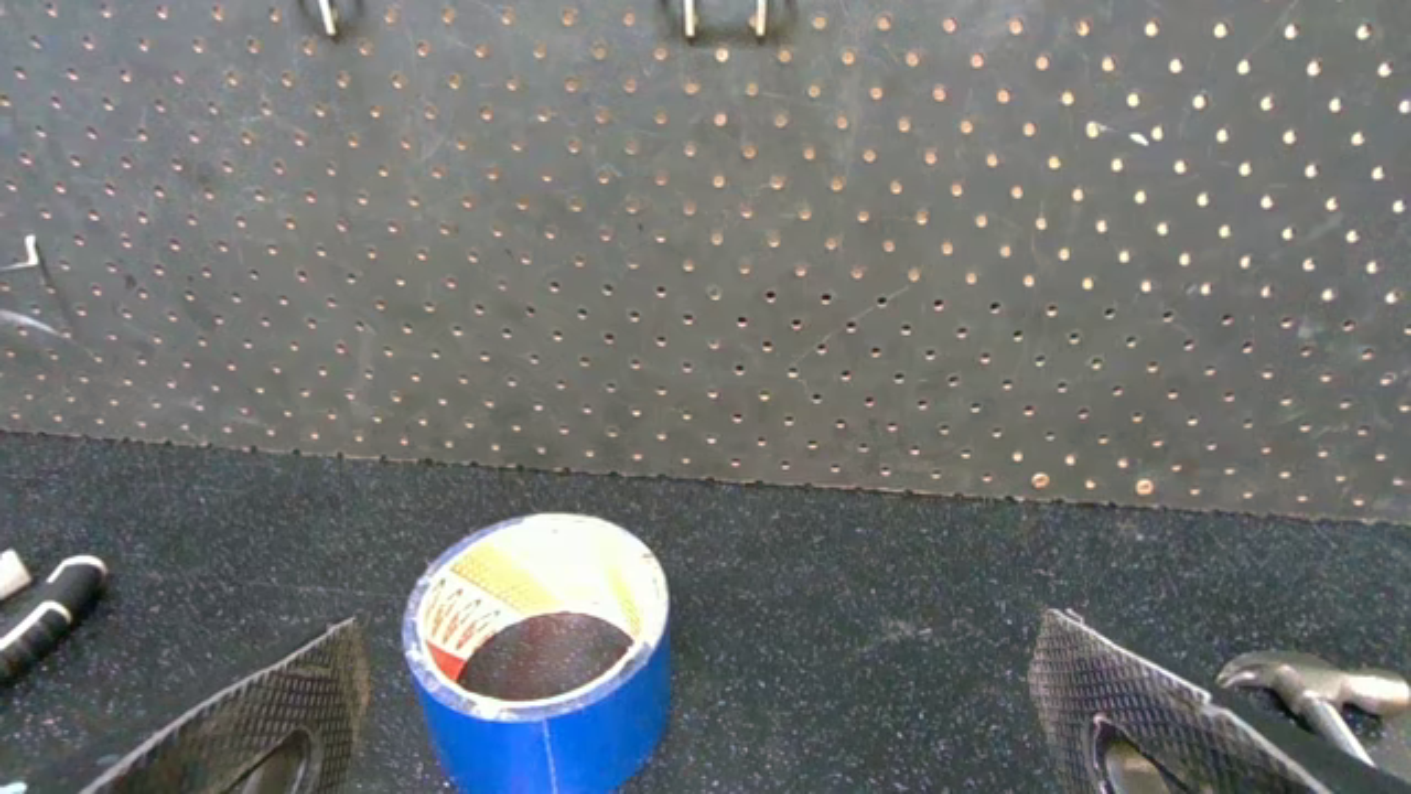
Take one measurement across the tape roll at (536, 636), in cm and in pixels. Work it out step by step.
Actual size ≈ 8.1 cm
Edge pixels: (406, 655), (666, 651)
Size in the image = √((666 − 406)² + (655 − 651)²) = 260 px
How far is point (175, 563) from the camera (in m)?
0.329
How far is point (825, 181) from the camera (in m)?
0.312
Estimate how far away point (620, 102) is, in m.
0.307
